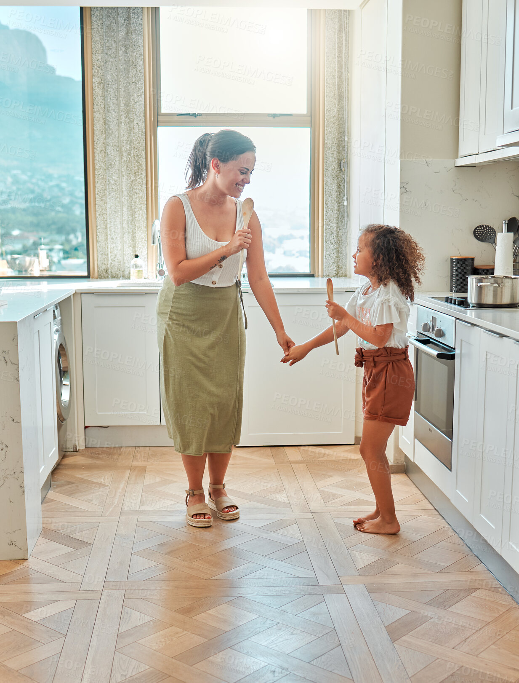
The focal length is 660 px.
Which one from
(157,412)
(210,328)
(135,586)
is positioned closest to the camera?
(135,586)

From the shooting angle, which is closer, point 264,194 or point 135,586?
point 135,586

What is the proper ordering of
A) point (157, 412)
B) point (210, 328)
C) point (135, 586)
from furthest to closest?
point (157, 412)
point (210, 328)
point (135, 586)

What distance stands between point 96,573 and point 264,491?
36.3 inches

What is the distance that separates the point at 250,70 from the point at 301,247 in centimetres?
108

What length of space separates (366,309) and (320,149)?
1.98 metres

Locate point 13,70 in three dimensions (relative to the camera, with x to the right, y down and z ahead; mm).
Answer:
(-1436, -1579, 3855)

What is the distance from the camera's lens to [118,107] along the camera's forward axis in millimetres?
3842

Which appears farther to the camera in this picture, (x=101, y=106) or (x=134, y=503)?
(x=101, y=106)

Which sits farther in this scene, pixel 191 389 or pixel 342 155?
pixel 342 155

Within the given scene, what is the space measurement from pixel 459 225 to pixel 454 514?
4.31 ft

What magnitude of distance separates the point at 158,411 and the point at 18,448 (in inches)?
51.7

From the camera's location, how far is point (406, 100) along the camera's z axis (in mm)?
2900

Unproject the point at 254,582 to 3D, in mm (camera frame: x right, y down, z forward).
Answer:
(-17, 756, 2076)

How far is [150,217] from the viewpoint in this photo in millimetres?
3939

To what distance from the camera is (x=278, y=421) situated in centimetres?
349

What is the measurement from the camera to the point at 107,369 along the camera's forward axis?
344 cm

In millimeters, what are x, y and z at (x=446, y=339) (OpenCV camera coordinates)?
(701, -8, 2473)

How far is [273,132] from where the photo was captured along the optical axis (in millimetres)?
3988

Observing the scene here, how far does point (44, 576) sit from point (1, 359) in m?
0.71

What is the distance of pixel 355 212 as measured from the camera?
3830mm

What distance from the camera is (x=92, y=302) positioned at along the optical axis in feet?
11.1

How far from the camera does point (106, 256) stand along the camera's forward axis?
156 inches
